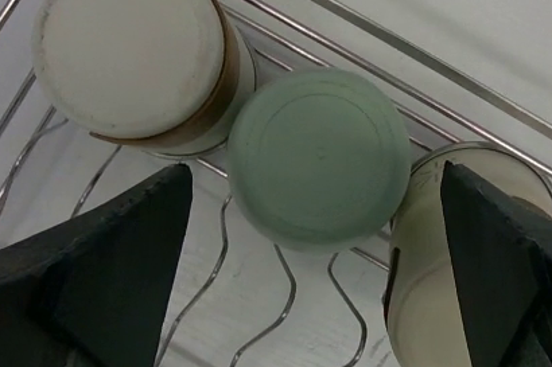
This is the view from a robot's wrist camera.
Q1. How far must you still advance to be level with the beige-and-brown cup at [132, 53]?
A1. 53 millimetres

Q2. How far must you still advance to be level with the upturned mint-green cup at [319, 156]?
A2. 15 millimetres

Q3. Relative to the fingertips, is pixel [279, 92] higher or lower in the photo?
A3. higher

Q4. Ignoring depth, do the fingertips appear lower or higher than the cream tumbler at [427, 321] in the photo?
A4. higher

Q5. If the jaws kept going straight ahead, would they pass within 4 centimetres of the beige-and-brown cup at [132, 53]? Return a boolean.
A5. false

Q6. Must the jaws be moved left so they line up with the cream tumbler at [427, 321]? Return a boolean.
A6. false

